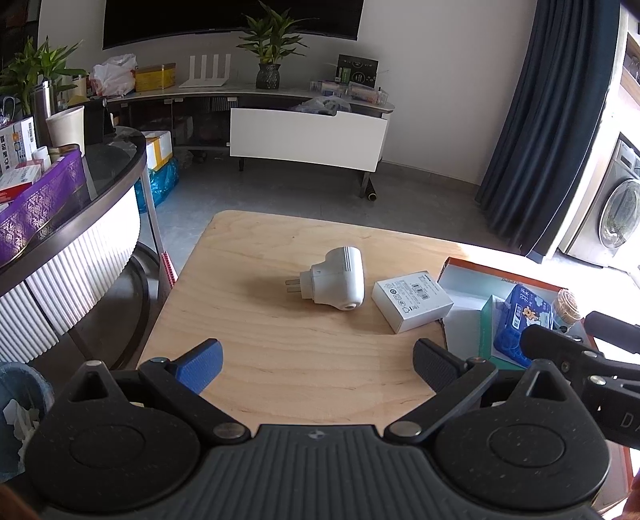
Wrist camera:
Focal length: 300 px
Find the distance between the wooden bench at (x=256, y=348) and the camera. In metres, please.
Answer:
The camera is 0.267 m from the wooden bench at (x=256, y=348).
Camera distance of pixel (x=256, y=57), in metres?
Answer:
Its depth is about 1.125 m.
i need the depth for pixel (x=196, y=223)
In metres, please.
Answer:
1.035 m, roughly.
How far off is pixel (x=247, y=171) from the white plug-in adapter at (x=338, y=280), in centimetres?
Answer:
Estimated: 125.6 cm.
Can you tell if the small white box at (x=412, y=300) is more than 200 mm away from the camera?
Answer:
yes
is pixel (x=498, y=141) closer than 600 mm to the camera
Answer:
no
